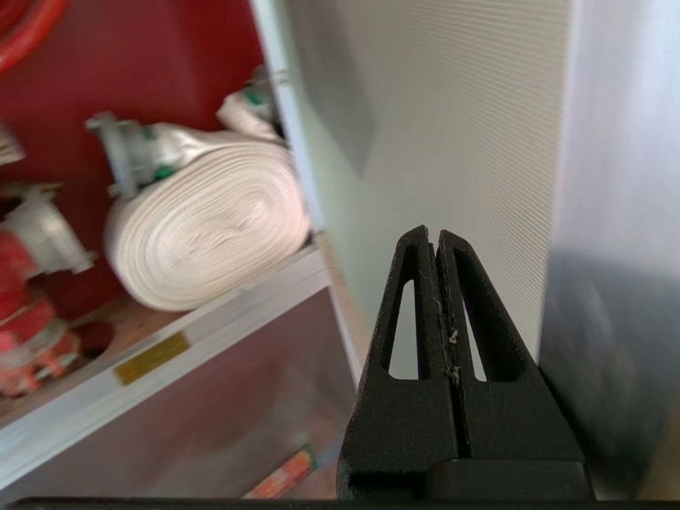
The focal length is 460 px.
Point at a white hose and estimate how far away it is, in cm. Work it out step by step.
Location: (212, 225)
Edge pixels: (120, 278), (295, 177)
Size in pixels = sqrt((295 - 120)^2 + (278 - 177)^2) = 202 px
Real size: about 26.1 cm
Distance = focal length * real size / size in pixels = 460 * 26.1 / 202 = 59.4 cm
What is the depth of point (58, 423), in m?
0.546
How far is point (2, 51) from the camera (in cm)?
42.3
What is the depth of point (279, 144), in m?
0.645
